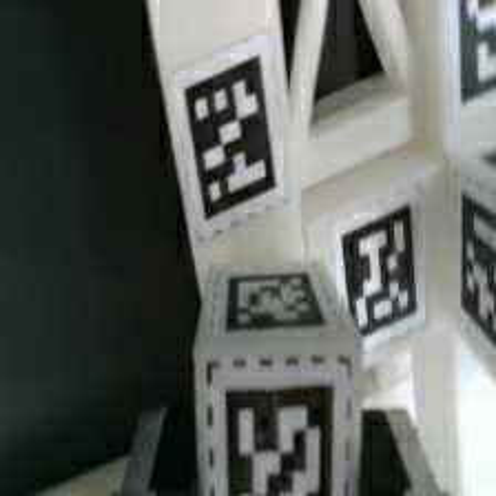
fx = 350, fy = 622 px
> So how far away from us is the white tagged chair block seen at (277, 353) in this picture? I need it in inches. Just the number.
2.5
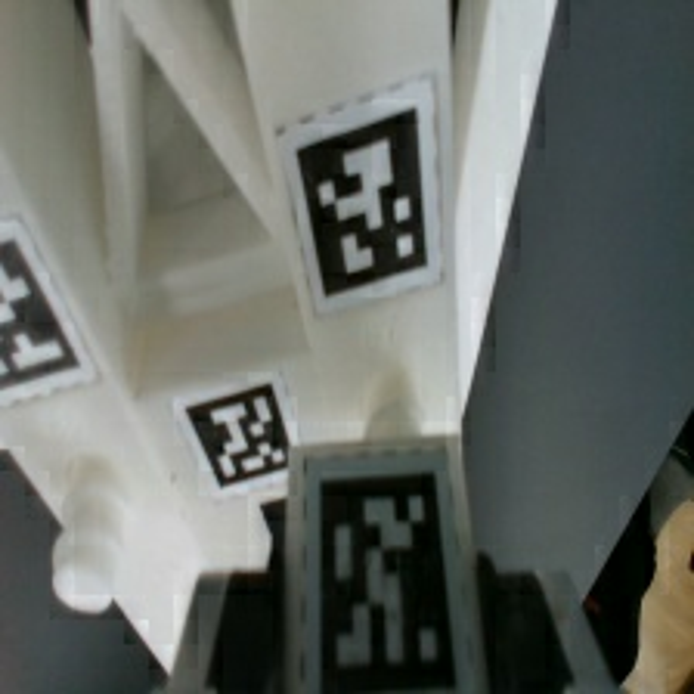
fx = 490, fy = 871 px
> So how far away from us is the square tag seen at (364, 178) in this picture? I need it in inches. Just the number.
3.5
